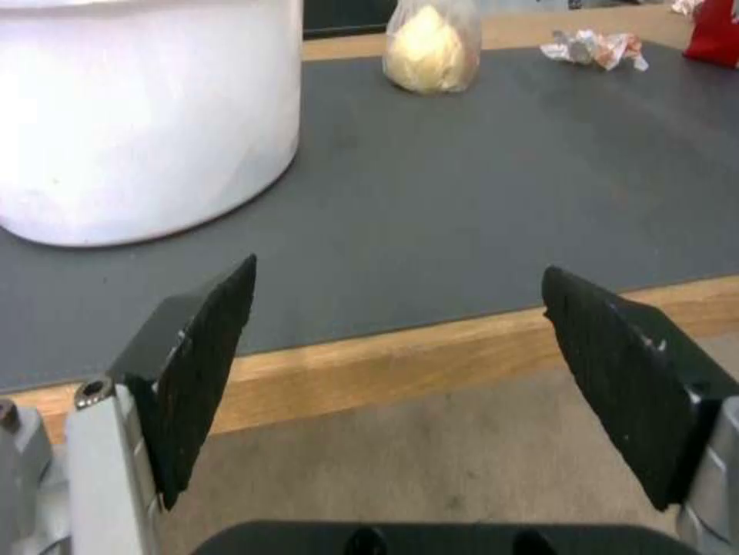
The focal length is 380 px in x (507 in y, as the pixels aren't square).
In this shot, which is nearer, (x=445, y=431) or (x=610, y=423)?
(x=610, y=423)

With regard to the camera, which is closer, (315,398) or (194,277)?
(315,398)

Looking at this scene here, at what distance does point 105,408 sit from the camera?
7.1 centimetres

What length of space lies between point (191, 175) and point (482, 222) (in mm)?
153

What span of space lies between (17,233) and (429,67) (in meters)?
0.311

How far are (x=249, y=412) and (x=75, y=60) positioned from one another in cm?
12.0

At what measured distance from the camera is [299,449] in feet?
3.298

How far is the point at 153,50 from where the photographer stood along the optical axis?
0.150 meters

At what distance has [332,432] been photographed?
103.8 centimetres

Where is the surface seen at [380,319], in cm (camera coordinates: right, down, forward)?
(0.5, 1.2, 15.9)

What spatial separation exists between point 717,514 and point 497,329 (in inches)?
3.45

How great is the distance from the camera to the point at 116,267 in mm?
182

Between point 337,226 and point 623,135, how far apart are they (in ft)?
0.772

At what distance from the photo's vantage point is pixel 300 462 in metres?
0.976

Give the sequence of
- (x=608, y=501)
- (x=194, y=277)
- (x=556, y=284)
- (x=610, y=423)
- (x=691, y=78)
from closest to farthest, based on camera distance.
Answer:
1. (x=610, y=423)
2. (x=556, y=284)
3. (x=194, y=277)
4. (x=691, y=78)
5. (x=608, y=501)

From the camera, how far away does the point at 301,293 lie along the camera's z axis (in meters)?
0.170

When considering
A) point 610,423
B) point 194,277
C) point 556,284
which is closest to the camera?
point 610,423

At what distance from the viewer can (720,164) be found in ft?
0.814

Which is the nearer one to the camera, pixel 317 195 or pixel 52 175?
pixel 52 175

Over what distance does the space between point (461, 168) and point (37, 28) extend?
215 mm

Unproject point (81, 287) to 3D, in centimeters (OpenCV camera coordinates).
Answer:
(-13.3, 0.2, 17.3)

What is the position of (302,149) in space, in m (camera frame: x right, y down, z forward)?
(-0.048, -0.071, 0.274)

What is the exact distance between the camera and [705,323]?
0.173 meters
